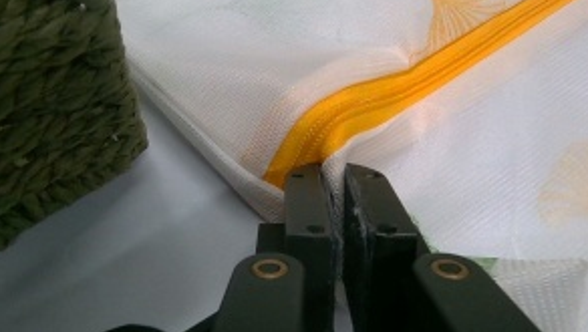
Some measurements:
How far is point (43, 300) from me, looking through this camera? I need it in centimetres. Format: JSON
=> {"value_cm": 9.2}
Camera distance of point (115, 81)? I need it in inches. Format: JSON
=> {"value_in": 3.2}
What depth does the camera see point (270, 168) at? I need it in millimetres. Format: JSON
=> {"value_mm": 102}
